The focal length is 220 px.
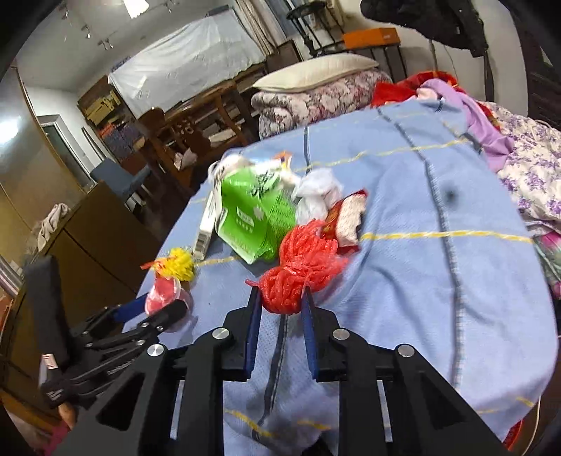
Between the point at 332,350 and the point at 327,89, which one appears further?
the point at 327,89

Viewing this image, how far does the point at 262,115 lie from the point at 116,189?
1728mm

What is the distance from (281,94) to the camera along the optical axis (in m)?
0.89

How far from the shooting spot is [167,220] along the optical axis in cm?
178.0

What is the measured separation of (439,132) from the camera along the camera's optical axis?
0.23 metres

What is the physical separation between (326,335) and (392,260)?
10.1 centimetres

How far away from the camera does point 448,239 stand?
139 mm

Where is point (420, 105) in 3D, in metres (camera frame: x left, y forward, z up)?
(-0.298, 0.327, 0.288)

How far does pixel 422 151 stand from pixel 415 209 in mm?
115

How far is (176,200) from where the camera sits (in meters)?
1.96

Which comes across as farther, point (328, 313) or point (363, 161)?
point (363, 161)

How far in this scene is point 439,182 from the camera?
17.8cm

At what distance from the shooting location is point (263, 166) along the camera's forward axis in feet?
0.70

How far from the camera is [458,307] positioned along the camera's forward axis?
10.5cm

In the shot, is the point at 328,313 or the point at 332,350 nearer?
the point at 332,350

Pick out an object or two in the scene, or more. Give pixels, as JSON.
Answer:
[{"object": "red mesh net", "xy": [302, 267]}]

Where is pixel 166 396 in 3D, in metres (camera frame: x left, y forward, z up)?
(0.039, 0.051, -0.054)

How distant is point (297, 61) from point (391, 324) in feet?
9.19
